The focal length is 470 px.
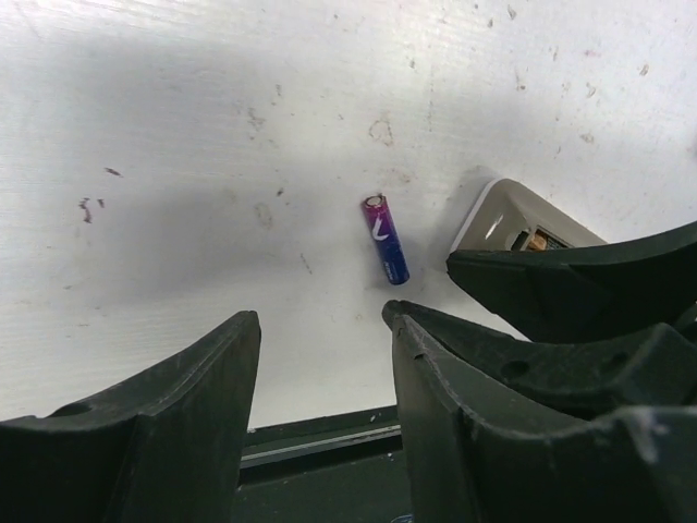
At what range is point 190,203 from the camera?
17.3 centimetres

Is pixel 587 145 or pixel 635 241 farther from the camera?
pixel 587 145

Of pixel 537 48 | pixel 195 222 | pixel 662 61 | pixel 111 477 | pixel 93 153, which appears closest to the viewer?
pixel 111 477

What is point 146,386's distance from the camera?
84mm

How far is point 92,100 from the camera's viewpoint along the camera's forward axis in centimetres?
14.7

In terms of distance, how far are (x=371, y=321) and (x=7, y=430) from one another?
197mm

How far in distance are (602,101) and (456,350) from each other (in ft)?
0.553

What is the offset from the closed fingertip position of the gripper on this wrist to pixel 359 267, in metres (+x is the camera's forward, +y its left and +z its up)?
(0.068, -0.013, 0.016)

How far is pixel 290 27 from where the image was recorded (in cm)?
16.4

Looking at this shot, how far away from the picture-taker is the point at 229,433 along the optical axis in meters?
0.110

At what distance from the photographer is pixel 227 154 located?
0.564 feet

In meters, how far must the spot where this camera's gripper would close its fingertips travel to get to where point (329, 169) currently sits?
0.070

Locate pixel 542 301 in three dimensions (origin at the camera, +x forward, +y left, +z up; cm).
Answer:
(18.5, -7.6, -1.6)

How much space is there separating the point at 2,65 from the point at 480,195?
0.192m

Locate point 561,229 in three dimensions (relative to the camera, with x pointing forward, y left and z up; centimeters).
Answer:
(23.5, -10.6, 1.6)

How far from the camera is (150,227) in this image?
17.0 centimetres

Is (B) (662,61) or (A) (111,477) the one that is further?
(B) (662,61)

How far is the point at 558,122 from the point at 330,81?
0.407 ft

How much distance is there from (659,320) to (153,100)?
182 mm

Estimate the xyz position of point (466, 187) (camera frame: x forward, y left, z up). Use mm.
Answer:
(226, -56, 35)

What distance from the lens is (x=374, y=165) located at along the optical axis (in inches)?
7.85

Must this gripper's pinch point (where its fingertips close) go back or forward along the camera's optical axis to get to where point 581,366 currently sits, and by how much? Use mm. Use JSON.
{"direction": "back", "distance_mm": 34}

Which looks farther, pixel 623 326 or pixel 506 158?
pixel 506 158

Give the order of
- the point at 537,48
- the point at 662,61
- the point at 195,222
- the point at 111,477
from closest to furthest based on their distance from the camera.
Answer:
the point at 111,477, the point at 195,222, the point at 537,48, the point at 662,61

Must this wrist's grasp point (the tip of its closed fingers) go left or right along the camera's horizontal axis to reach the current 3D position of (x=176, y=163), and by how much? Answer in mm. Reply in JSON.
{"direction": "left", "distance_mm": 53}

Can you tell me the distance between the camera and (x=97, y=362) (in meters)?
0.181

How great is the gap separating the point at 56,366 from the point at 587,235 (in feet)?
0.831
